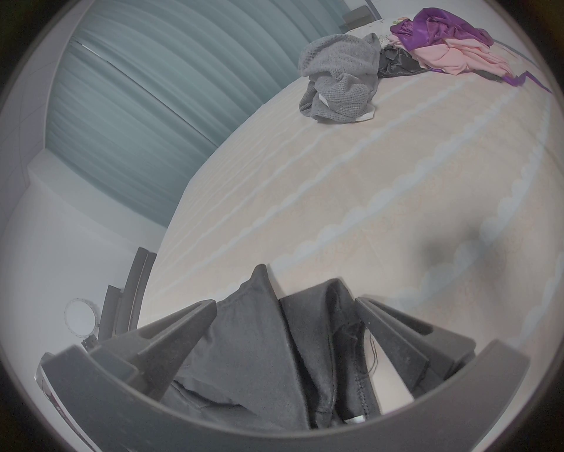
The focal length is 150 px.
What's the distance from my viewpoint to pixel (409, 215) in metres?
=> 0.097 m
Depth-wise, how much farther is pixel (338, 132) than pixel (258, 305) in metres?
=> 0.055 m
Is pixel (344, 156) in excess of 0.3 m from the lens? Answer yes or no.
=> no
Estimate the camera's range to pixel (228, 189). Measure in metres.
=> 0.364 m
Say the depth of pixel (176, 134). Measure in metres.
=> 1.163 m
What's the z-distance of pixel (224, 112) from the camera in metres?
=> 1.097 m
